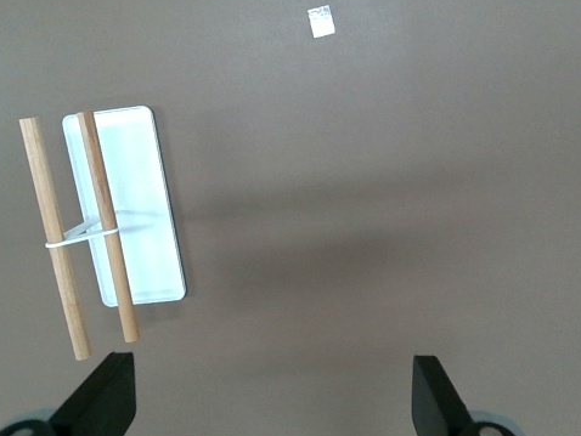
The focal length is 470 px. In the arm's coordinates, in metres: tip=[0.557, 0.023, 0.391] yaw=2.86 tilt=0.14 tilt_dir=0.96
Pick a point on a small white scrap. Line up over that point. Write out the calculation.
Small white scrap: at (321, 22)
Where the gripper would land: (312, 162)
Error right in the image ≈ 0.012 m
Error up in the image ≈ 0.159 m
Image right, in the arm's axes = (cos(yaw), sin(yaw)) = (cos(2.86), sin(2.86)) = (-0.961, 0.278)
Image up, in the arm's axes = (-sin(yaw), cos(yaw)) = (-0.278, -0.961)
Move = error right × image right + error up × image up = 0.012 × (-0.961, 0.278) + 0.159 × (-0.278, -0.961) = (-0.056, -0.149) m
New position = tip + move = (0.557, 0.023) + (-0.056, -0.149) = (0.501, -0.126) m
Distance to move = √((-0.056)² + (-0.149)²) = 0.159 m
Lined up already (within 0.02 m)? 0.159 ≥ 0.02, so no
